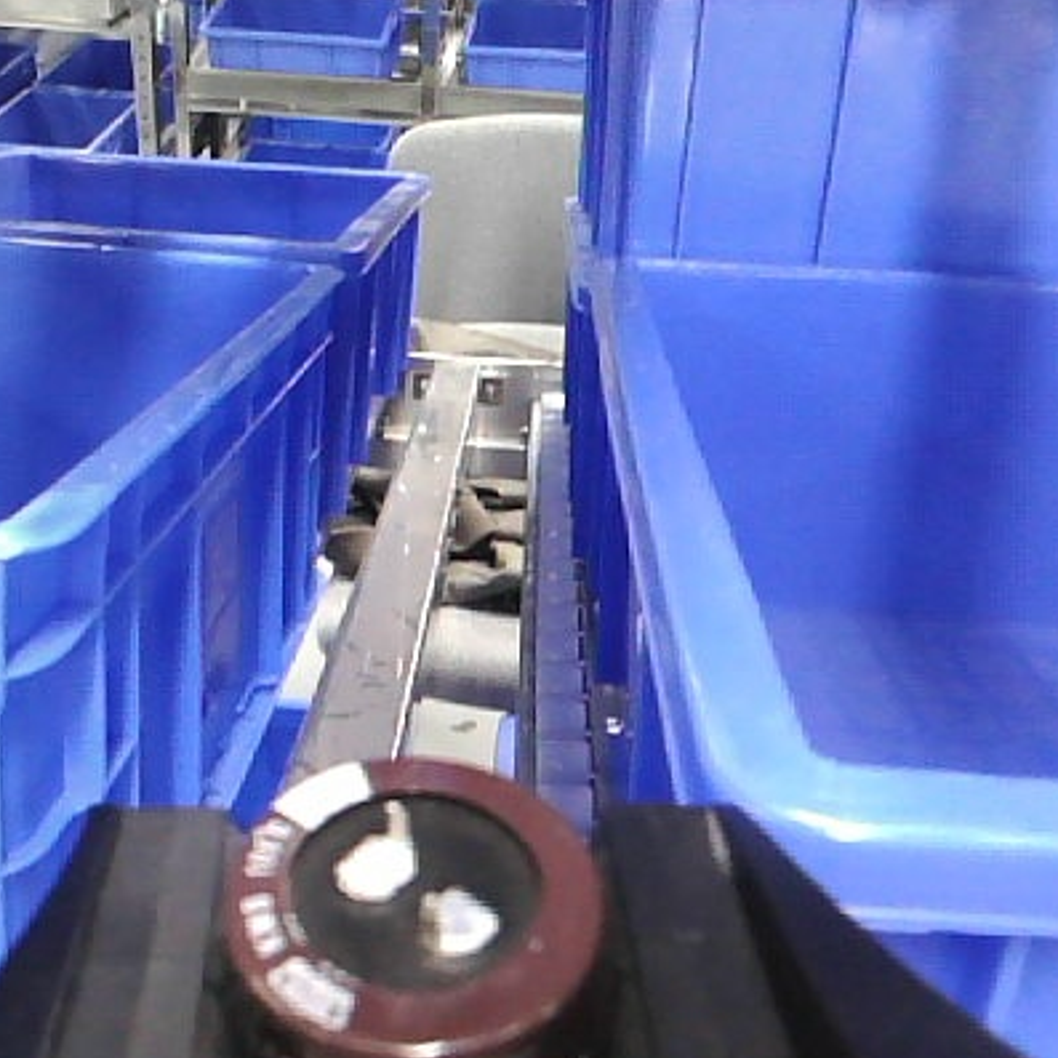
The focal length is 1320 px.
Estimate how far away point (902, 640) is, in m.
0.60
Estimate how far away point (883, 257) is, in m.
0.58
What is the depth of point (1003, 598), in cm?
61.5
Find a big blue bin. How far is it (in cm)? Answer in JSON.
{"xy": [67, 198], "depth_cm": 95.5}
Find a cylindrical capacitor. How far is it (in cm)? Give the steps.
Position in the image: (417, 904)
Edges: (241, 992), (582, 992)
Span in pixels = 582 - 241 = 341 px
True span: about 2.3 cm
Depth = focal length * true span / span in pixels = 1320 * 2.3 / 341 = 8.9 cm
